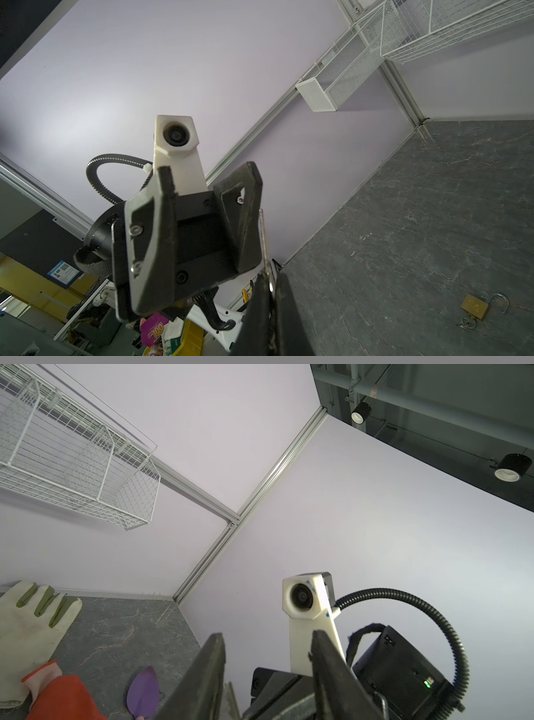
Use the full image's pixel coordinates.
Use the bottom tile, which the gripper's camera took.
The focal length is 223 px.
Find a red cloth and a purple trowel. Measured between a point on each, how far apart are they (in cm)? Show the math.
Red cloth: pixel (62, 697), depth ≈ 37.4 cm
Purple trowel: pixel (143, 691), depth ≈ 49.3 cm
Difference across the image ≈ 10.4 cm
Depth difference = 49.3 − 37.4 = 11.9 cm
Total distance = √(difference across the image² + depth difference²) = √(10.4² + 11.9²) = 15.8 cm
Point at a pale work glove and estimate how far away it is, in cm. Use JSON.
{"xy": [8, 639], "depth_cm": 39.7}
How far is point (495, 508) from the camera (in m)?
0.624
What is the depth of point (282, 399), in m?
0.756
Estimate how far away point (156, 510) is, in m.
0.660
